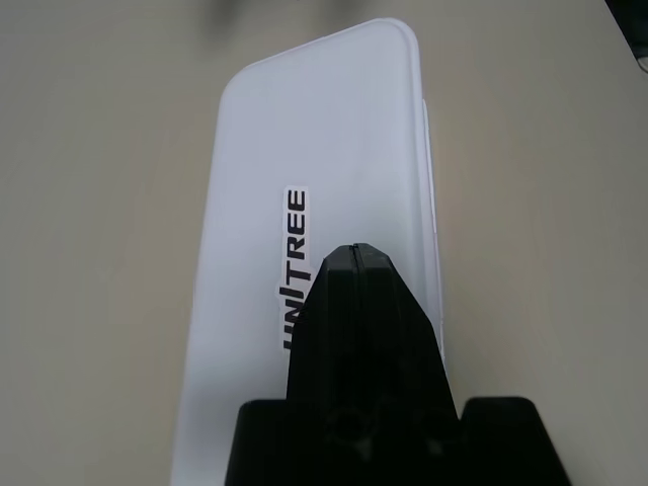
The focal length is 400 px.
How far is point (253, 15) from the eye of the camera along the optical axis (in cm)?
21.0

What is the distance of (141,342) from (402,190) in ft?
0.397

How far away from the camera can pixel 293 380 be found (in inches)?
2.95

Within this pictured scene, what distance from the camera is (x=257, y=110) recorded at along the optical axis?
5.74 inches

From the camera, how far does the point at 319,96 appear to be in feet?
0.447

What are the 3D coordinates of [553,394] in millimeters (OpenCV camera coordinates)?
(70, 46, 119)

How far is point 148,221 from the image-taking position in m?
0.180

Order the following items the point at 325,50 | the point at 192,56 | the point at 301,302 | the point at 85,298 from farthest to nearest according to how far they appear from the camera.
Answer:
the point at 192,56 → the point at 85,298 → the point at 325,50 → the point at 301,302

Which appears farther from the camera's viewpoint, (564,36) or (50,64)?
(50,64)

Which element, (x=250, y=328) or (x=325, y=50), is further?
(x=325, y=50)

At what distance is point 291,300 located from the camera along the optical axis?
116 millimetres

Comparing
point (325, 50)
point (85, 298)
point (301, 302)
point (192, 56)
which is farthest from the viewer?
point (192, 56)

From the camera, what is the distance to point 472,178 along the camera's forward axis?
0.149 metres

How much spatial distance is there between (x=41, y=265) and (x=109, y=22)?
14.9 centimetres

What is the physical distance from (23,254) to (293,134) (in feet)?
0.495

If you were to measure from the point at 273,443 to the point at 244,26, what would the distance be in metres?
0.210

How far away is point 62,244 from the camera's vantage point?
0.615 ft

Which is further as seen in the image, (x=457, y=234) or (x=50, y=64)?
(x=50, y=64)

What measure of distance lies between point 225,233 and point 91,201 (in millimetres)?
101

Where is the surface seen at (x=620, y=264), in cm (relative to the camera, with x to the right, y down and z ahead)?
(9.5, 0.8, 12.6)

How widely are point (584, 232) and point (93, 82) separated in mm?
248

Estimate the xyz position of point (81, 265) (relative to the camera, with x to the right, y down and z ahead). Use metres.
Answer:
(-0.110, 0.011, 0.181)

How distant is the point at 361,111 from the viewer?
127 millimetres
